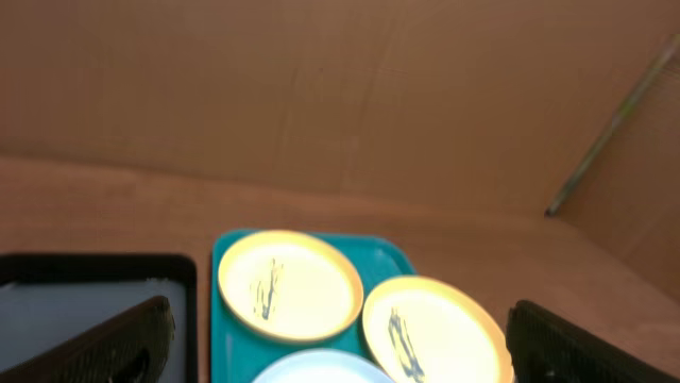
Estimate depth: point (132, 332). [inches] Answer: 3.0
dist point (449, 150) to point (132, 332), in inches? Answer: 30.2
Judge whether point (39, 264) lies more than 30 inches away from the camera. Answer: No.
